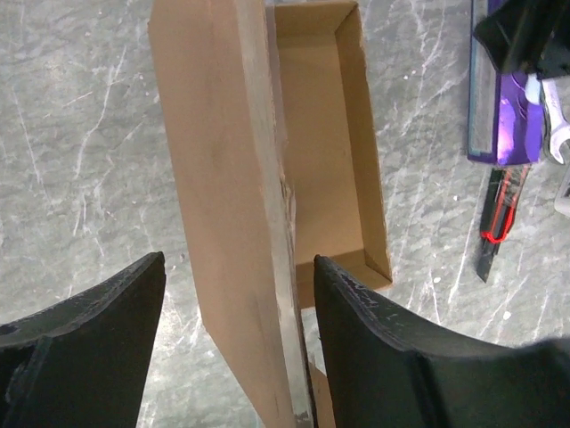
Quick one: is the box at [275, 226] leftward of the tool tip? Return a boolean.
false
